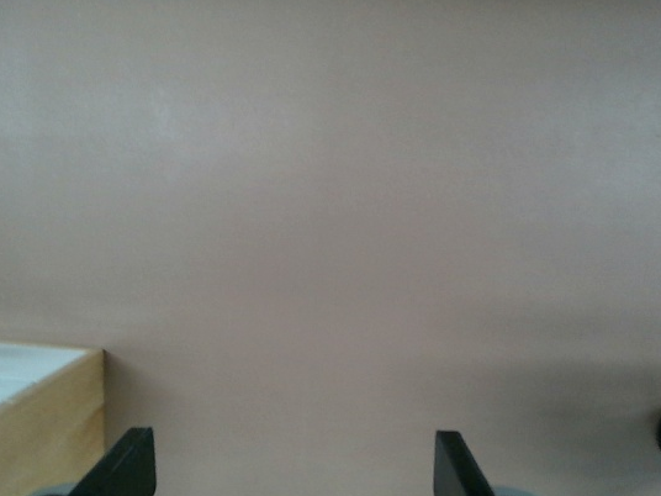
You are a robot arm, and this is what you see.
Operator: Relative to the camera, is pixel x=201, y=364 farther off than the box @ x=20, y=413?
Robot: Yes.
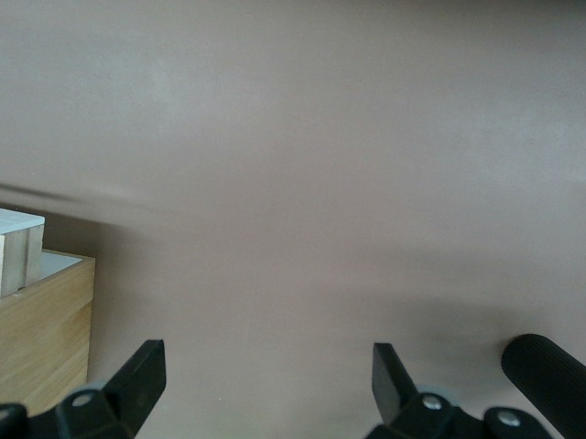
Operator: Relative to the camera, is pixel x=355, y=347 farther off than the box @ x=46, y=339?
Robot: Yes.
